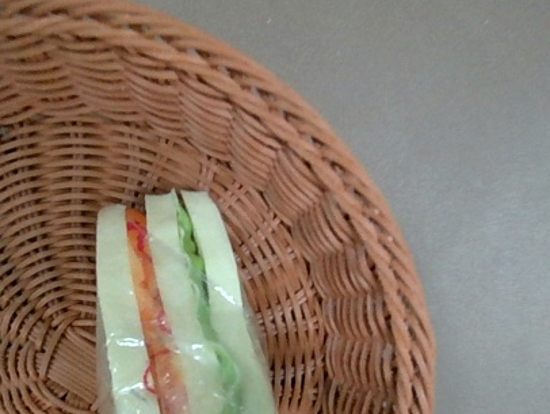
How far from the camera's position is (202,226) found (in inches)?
7.87

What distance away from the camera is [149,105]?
0.21 metres

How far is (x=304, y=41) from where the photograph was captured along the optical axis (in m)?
0.24

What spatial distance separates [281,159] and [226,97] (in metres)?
0.03

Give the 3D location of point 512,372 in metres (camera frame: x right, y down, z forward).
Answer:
(0.114, 0.079, 0.246)

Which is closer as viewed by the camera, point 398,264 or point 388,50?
point 398,264

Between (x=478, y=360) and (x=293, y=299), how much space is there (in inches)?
3.81

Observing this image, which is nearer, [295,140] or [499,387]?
[295,140]

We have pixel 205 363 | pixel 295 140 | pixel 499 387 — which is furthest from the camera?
pixel 499 387

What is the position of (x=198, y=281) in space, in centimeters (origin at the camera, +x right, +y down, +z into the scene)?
(-2.7, 2.6, 18.2)

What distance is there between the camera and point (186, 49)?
0.19m

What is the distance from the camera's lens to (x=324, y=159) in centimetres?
18.9

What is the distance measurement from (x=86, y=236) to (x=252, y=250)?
74mm

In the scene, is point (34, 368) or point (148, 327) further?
point (34, 368)

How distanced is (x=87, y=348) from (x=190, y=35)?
140 millimetres

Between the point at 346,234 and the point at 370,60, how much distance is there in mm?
86

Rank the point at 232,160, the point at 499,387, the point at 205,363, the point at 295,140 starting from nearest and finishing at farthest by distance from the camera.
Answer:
1. the point at 205,363
2. the point at 295,140
3. the point at 232,160
4. the point at 499,387

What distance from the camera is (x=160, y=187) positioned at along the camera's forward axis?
22.7 cm

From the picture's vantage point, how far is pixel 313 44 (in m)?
0.24

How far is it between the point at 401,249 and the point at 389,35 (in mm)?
102

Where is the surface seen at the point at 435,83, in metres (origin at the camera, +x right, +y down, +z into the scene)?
(0.071, -0.054, 0.240)

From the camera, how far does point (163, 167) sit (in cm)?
22.8

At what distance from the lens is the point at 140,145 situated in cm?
22.7
